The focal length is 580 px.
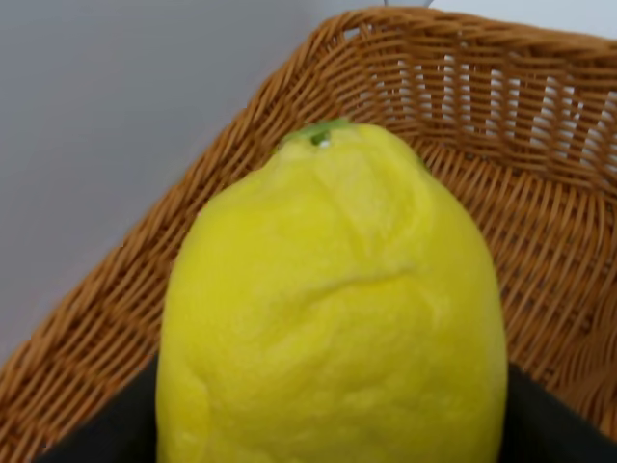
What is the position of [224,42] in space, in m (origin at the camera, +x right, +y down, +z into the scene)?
(-0.049, -0.104, 0.333)

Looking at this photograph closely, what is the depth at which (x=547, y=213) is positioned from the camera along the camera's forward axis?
0.271m

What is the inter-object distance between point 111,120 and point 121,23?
0.150 ft

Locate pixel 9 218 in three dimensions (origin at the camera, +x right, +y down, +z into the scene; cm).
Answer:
(-13.6, -0.4, 26.7)

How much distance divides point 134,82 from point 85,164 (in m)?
0.047

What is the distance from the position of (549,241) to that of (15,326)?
0.833ft

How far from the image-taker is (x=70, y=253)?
0.977 ft

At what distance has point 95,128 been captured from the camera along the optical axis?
28.5 cm

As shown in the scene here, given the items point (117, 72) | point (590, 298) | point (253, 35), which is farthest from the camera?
point (253, 35)

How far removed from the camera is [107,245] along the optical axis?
31.3cm

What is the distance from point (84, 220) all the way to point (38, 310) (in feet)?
0.164

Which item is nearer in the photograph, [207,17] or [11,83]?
[11,83]

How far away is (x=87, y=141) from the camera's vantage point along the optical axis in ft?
0.931

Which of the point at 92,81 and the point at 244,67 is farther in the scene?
the point at 244,67

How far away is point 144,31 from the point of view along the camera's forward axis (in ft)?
0.955

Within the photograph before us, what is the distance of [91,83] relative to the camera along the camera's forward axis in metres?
0.275

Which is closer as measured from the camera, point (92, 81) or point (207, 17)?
point (92, 81)

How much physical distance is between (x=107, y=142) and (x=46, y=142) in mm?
31

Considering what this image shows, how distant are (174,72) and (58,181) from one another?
83 millimetres

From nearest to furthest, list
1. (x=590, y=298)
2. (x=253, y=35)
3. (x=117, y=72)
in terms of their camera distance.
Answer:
(x=590, y=298)
(x=117, y=72)
(x=253, y=35)

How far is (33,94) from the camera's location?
25.5 cm

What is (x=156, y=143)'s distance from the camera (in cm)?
31.5

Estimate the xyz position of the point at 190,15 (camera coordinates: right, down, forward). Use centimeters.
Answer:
(-6.4, -11.2, 31.3)
